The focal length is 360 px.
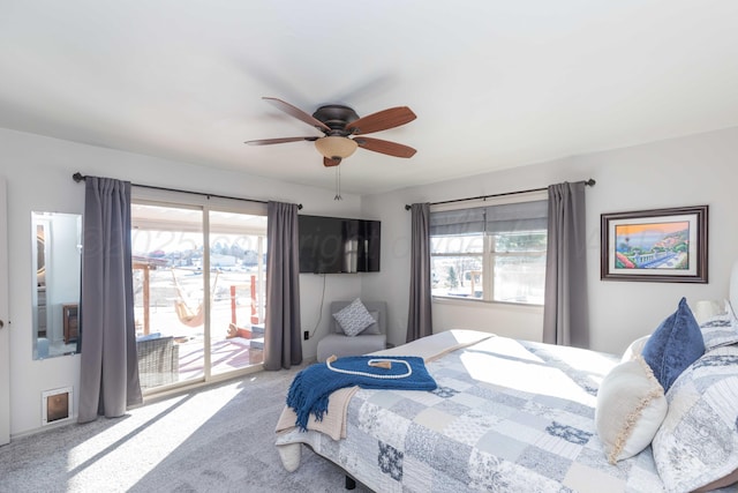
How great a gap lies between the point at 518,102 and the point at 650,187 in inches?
68.0

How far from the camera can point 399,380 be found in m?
2.09

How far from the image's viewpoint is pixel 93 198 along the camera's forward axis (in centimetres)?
309

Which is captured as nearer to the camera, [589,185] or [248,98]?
[248,98]

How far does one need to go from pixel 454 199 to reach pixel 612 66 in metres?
2.63

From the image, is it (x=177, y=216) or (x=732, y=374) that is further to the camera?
(x=177, y=216)

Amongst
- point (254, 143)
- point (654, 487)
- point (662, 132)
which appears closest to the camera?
point (654, 487)

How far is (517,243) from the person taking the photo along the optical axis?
4008 millimetres

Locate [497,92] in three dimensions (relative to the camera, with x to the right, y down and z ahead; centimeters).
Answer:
(79, -94, 220)

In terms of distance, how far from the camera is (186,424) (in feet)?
9.80

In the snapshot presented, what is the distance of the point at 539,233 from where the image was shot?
383 cm

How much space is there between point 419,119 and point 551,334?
8.09ft

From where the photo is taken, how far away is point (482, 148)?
3301 mm

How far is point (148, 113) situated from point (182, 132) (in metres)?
0.36

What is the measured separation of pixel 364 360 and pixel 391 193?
3186 mm

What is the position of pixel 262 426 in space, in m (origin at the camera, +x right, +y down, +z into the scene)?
(-0.88, 1.48, 2.93)

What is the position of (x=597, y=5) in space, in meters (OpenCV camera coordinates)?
(0.92, -0.97, 1.44)

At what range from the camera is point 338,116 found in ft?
7.67

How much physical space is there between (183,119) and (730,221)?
13.8ft

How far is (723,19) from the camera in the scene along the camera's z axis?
4.98 ft

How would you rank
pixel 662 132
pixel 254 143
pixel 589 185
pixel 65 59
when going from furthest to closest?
pixel 589 185
pixel 662 132
pixel 254 143
pixel 65 59

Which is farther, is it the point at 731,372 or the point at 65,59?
the point at 65,59

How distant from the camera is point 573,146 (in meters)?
3.24
